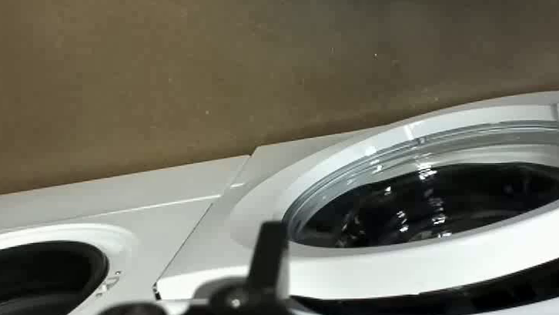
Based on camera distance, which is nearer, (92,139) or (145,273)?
(145,273)

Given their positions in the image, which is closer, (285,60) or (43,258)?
(43,258)

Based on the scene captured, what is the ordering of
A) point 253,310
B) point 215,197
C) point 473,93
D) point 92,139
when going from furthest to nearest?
point 92,139, point 473,93, point 215,197, point 253,310

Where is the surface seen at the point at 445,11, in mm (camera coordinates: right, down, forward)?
(307, -271, 1030)

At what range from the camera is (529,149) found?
0.710 m

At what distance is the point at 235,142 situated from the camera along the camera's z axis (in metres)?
1.156

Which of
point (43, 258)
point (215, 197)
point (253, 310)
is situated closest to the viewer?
point (253, 310)

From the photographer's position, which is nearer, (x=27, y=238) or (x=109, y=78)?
(x=27, y=238)

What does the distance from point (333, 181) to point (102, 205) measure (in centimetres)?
46.8

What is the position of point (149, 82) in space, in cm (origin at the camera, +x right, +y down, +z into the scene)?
(-25.3, -14.7, 115.2)

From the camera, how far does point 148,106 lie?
1166 millimetres

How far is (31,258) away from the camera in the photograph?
787mm

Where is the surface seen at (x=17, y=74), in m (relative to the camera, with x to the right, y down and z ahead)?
(-0.519, -0.165, 1.190)

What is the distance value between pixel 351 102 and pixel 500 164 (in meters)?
0.433

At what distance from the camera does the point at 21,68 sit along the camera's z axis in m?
1.185

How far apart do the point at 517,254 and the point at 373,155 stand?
31.7cm

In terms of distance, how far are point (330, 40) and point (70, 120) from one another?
1.825 feet

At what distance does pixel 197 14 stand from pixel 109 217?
1.385 feet

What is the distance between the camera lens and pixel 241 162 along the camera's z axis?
108.3cm

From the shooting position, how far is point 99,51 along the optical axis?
115.1 centimetres

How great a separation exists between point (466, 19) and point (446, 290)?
0.689 m

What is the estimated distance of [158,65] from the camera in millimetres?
1140

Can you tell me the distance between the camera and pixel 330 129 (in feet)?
3.664
